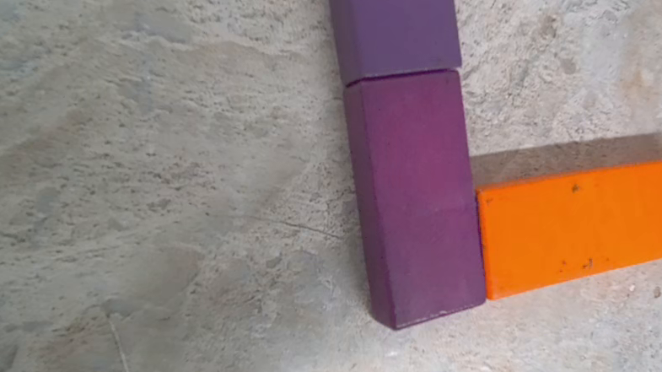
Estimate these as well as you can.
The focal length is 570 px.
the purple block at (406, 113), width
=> 3.0 centimeters
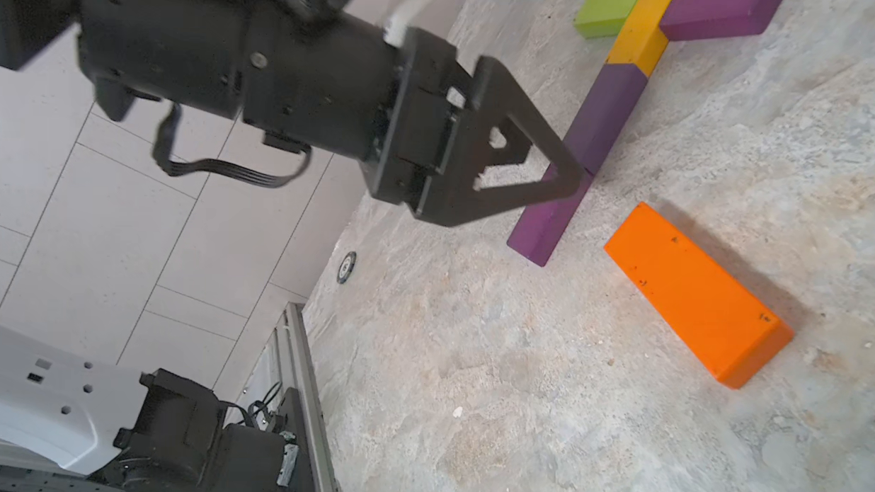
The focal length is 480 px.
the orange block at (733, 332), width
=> 2.9 centimeters
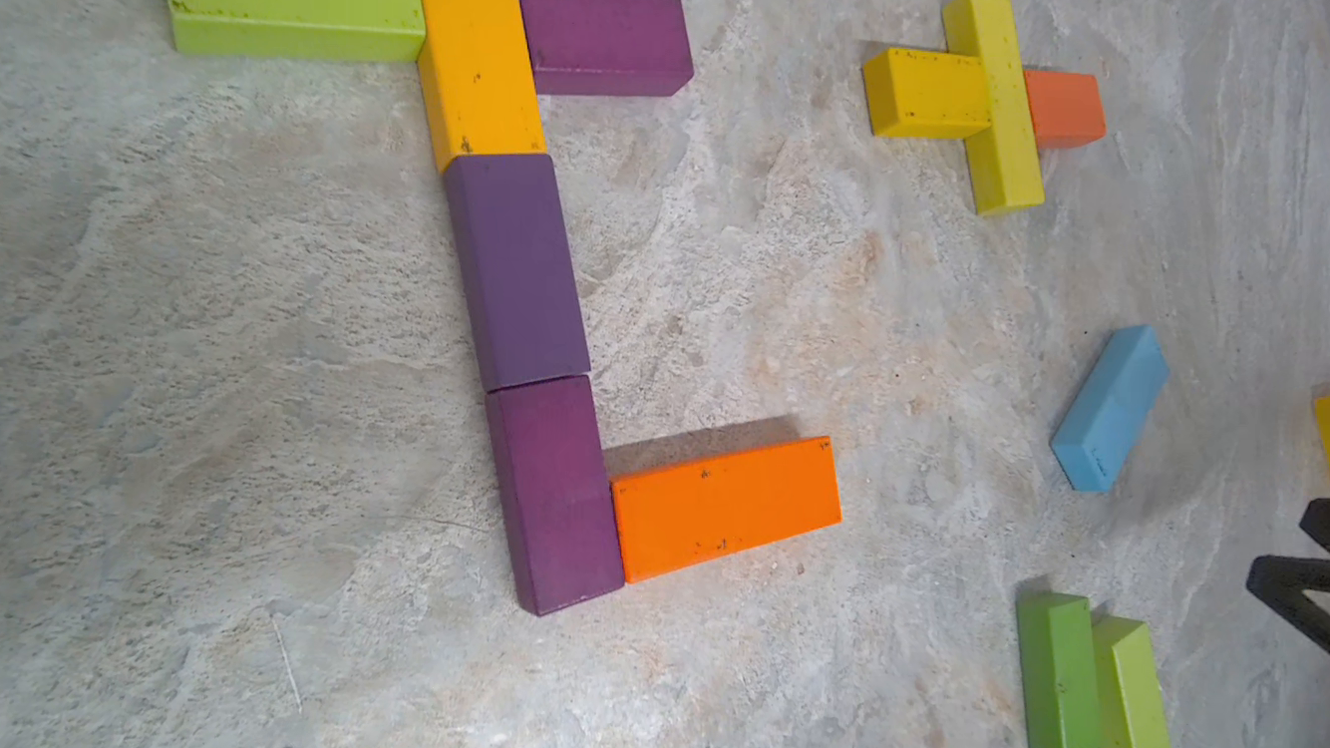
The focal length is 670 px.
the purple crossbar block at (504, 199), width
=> 3.0 centimeters
